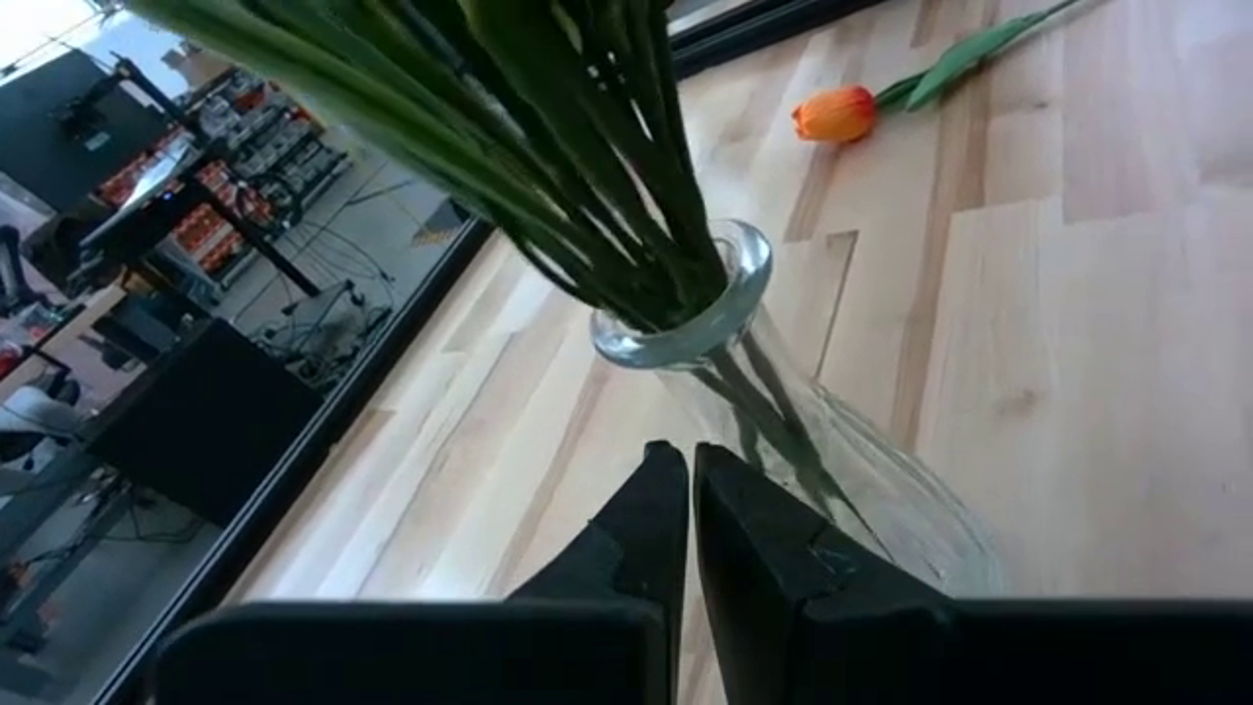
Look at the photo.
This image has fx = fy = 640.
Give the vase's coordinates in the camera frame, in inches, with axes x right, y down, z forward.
(1.0, 0.4, 4.8)
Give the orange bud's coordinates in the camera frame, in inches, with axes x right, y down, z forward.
(4.6, -5.5, 14.5)
